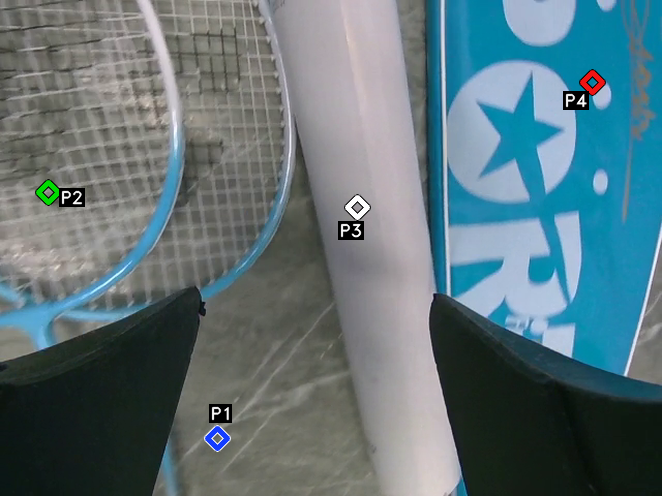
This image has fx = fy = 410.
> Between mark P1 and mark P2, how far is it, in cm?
approximately 19.2 cm
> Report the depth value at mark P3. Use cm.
approximately 21.7 cm
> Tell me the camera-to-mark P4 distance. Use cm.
approximately 28.4 cm
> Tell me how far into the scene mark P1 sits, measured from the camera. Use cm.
approximately 28.3 cm
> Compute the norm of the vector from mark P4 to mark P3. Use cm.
approximately 20.8 cm
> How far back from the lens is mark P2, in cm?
approximately 21.8 cm
